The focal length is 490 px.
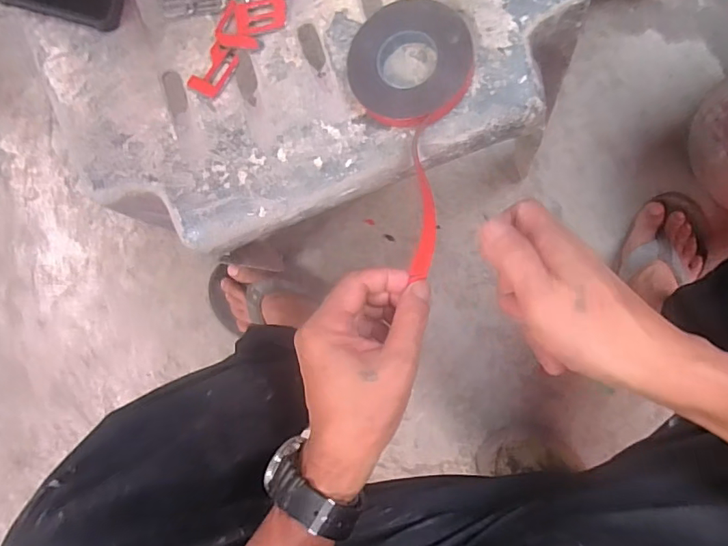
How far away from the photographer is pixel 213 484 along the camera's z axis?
0.352 meters

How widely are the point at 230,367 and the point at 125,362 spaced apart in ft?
1.232

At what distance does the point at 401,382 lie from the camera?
30.3 centimetres

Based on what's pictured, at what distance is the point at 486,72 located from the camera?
313 mm

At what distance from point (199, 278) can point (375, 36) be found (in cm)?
52.7

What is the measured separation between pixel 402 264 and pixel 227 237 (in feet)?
1.337

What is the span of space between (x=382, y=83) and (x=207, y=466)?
29.5 cm

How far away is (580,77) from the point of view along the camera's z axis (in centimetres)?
66.3

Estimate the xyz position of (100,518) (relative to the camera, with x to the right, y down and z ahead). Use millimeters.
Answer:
(-163, 153, 312)

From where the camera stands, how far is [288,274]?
73.3 centimetres

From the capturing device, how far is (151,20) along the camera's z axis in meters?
0.363

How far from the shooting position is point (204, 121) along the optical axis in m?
0.350

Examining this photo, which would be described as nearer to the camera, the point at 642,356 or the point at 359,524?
the point at 642,356

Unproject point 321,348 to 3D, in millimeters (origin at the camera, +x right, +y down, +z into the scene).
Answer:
(-26, 47, 303)

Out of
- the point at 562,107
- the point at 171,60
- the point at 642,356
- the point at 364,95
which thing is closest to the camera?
the point at 642,356

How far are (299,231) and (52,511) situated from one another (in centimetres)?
49.2

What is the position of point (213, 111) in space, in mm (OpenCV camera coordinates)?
(-107, -116, 350)

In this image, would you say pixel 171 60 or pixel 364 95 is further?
pixel 171 60

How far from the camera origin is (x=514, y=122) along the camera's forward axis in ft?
1.047

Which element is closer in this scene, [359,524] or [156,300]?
[359,524]

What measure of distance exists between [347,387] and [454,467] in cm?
49.6

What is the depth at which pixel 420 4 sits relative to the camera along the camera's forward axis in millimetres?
316

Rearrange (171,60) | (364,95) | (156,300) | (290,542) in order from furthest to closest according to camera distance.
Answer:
(156,300), (171,60), (364,95), (290,542)
